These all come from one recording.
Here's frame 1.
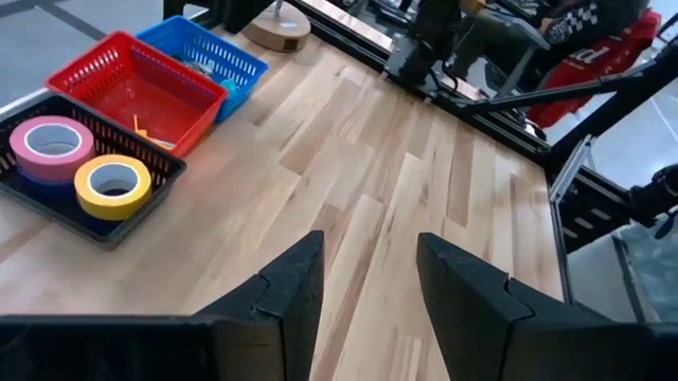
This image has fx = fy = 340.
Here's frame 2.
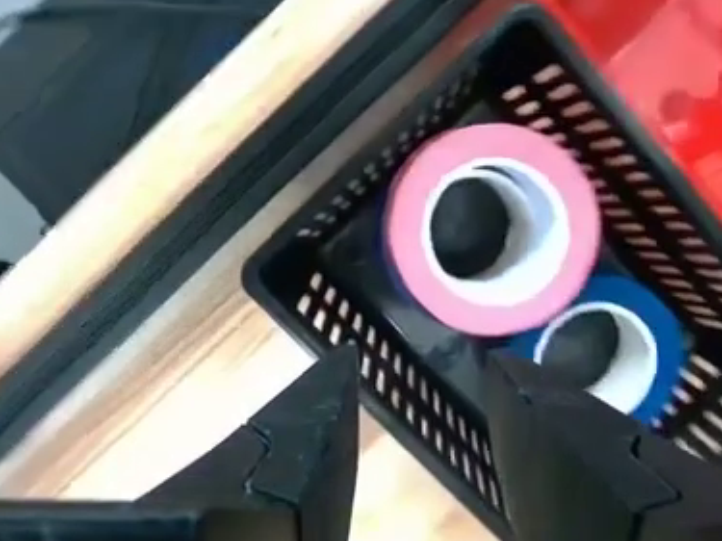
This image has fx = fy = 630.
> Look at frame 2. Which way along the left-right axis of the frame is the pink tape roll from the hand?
right
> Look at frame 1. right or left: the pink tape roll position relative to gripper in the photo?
left
